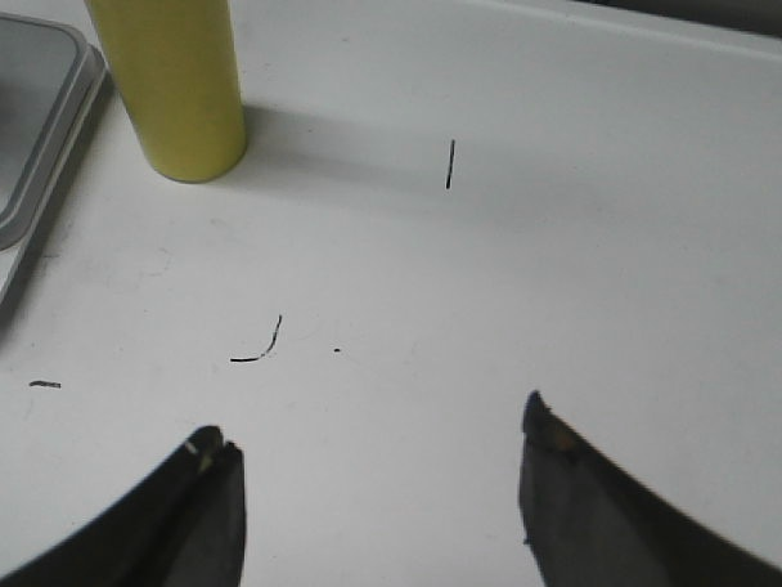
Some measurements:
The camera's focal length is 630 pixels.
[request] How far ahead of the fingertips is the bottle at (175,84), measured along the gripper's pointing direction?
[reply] Roughly 225 mm
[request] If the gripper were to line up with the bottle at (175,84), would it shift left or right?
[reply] Left
